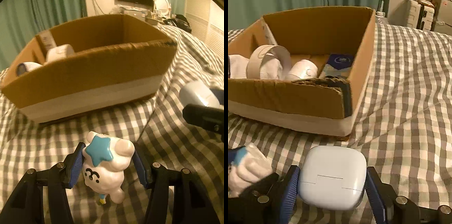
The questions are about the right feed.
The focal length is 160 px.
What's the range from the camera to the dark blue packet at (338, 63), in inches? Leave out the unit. 10.3
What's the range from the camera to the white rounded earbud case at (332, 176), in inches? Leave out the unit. 3.8
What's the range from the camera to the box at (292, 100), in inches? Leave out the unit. 5.8
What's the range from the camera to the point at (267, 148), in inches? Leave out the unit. 8.0
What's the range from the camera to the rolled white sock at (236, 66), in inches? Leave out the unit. 8.0
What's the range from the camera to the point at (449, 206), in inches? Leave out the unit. 3.6
